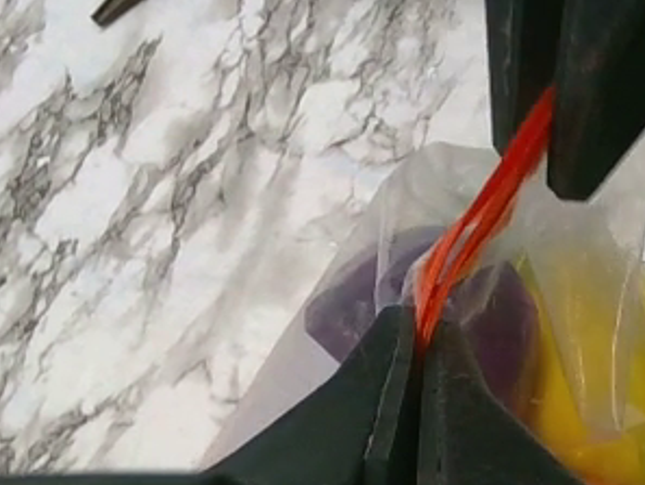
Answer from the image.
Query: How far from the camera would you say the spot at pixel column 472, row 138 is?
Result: 394 mm
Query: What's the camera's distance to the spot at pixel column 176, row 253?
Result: 427 mm
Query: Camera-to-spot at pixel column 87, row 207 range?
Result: 457 mm
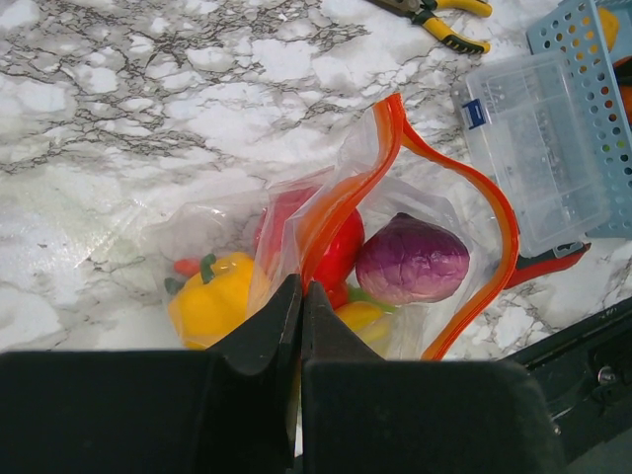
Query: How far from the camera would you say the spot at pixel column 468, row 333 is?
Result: 418 mm
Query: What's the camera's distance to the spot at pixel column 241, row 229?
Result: 343 mm
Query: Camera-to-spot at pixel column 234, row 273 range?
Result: 287 mm
